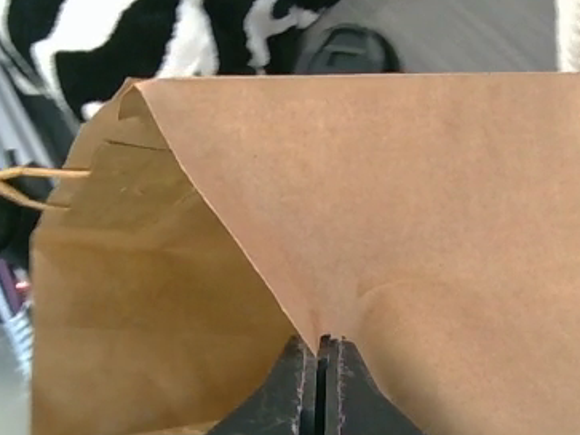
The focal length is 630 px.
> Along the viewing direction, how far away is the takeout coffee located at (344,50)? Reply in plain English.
The depth of the takeout coffee located at (344,50) is 48.0 cm.
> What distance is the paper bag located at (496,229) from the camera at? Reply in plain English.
Along the camera's viewing axis, the paper bag located at (496,229) is 19.7 cm out.
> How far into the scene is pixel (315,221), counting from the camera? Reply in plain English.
In this image, the depth of pixel (315,221) is roughly 16.4 cm.
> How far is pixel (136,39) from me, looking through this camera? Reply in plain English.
The camera is separated from pixel (136,39) by 54.1 cm.
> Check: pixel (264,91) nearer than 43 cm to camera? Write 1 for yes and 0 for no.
1
